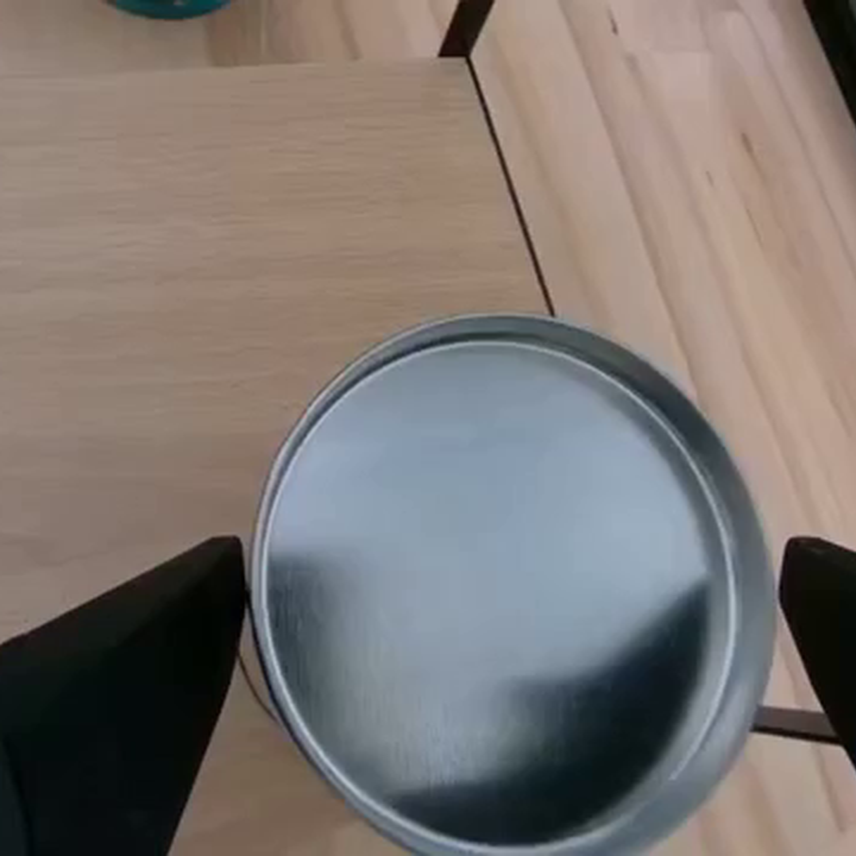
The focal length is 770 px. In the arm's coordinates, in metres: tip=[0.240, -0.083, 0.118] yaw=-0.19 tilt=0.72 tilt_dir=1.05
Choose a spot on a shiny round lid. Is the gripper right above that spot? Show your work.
Shiny round lid: at (514, 602)
Spot straight below the gripper: (527, 564)
Error right in the picture ≈ -0.005 m
Error up in the picture ≈ -0.007 m
Picture right, in the arm's axes = (cos(yaw), sin(yaw)) = (cos(-0.19), sin(-0.19)) = (0.982, -0.189)
Picture up, in the arm's axes = (-sin(yaw), cos(yaw)) = (0.189, 0.982)
Move = error right × picture right + error up × picture up = -0.005 × (0.982, -0.189) + (-0.007) × (0.189, 0.982) = (-0.006, -0.006) m
New position = tip + move = (0.240, -0.083) + (-0.006, -0.006) = (0.234, -0.089) m
Length of the move = √((-0.006)² + (-0.006)²) = 0.008 m
Lined up (within 0.02 m)? 0.008 < 0.02, so yes
